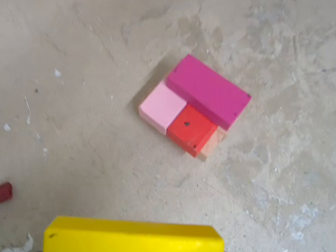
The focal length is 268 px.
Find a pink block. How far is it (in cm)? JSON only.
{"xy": [162, 107], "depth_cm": 22.1}
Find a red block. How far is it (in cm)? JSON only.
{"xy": [190, 128], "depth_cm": 21.2}
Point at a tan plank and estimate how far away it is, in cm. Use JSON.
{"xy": [213, 145], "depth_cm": 21.9}
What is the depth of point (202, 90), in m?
0.208
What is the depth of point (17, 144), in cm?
25.5
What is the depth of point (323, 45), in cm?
26.4
